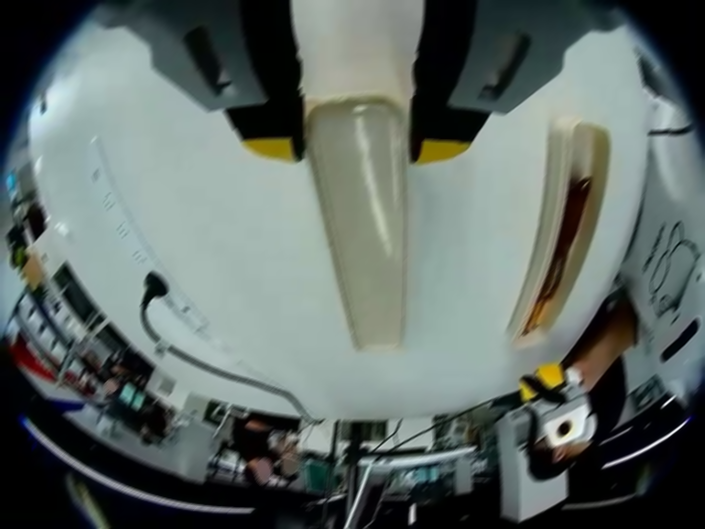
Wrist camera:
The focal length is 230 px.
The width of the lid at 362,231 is 5.1 centimeters.
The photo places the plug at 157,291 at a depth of 21.1 centimeters.
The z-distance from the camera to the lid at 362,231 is 14.8 centimeters.
